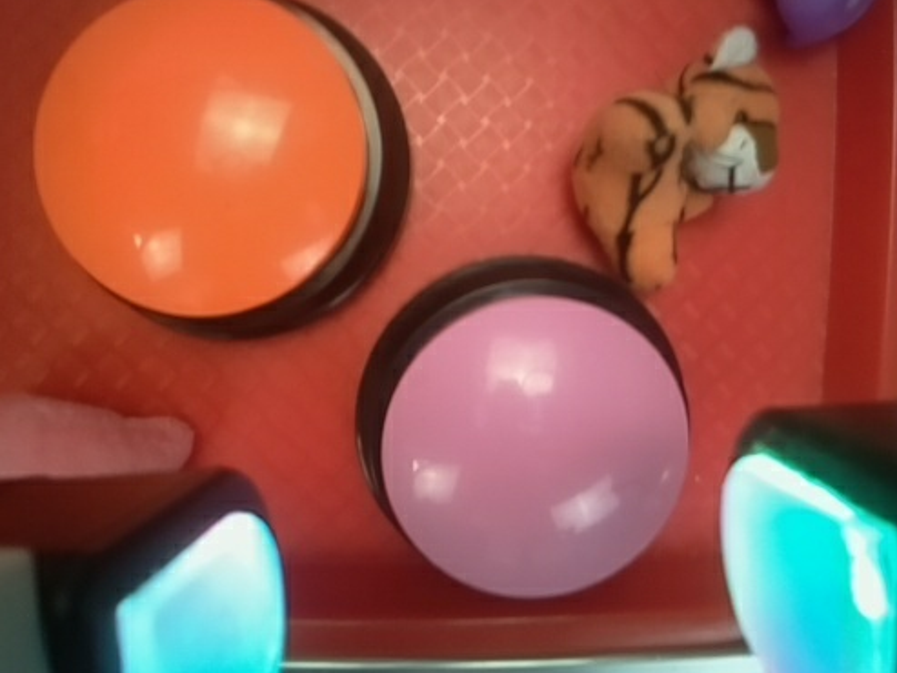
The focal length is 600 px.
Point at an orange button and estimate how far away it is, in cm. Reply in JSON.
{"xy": [201, 153], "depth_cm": 12.1}
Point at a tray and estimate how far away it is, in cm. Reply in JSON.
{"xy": [508, 19], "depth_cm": 15.8}
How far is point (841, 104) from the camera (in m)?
0.166
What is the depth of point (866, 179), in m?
0.161
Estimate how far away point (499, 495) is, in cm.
13.2
